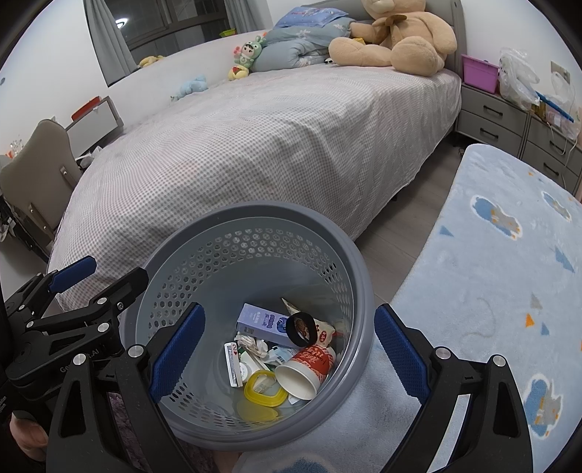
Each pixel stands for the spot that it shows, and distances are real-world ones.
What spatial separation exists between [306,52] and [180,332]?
1551 millimetres

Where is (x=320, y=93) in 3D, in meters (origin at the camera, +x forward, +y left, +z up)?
(0.443, -0.067, 0.331)

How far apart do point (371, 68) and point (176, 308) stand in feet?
3.647

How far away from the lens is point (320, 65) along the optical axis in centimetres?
100.3

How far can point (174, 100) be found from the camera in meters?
1.267

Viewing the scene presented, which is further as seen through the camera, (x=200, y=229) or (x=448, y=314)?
(x=200, y=229)

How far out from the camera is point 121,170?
0.389 metres

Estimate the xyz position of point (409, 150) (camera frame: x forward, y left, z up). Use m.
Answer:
(0.653, -0.400, 0.295)

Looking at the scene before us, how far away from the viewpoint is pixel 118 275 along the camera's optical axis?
0.863 feet

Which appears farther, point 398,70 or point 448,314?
point 398,70

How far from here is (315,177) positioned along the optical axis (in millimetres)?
432

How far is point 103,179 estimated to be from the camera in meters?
0.395

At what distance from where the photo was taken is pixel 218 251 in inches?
12.15

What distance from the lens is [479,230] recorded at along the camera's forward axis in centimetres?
19.9

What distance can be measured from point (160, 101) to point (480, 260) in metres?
1.828

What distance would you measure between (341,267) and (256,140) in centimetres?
24.5

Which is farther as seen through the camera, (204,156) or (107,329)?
(204,156)
